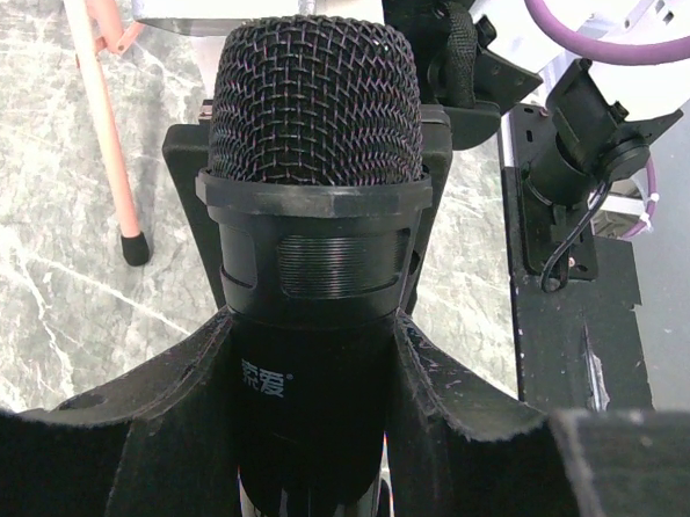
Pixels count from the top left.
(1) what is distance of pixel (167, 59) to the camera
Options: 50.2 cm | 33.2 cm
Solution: 50.2 cm
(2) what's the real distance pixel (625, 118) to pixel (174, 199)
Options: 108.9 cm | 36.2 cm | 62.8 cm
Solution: 36.2 cm
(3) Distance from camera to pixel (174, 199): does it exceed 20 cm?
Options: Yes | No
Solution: Yes
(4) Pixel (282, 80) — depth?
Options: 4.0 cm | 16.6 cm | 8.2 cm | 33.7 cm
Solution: 8.2 cm
